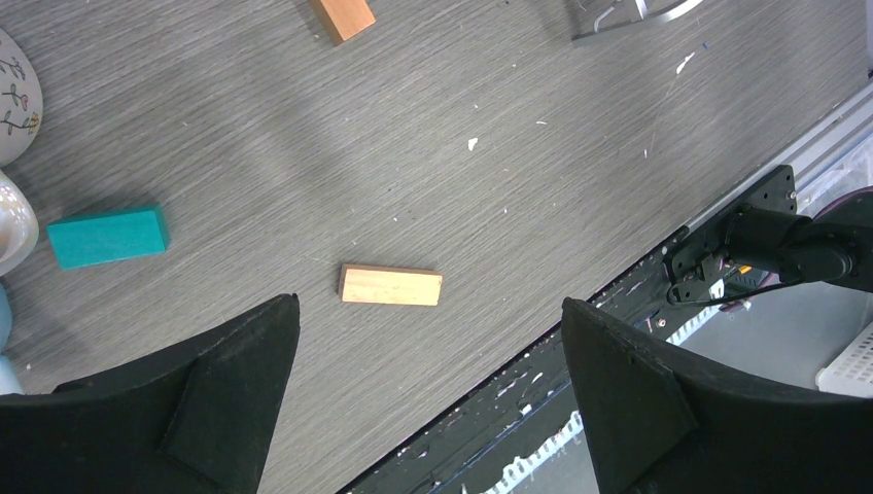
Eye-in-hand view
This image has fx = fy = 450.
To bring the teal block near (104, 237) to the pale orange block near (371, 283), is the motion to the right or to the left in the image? right
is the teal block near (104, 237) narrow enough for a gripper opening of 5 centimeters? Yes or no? yes
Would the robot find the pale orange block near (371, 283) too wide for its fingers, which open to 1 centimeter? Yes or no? yes
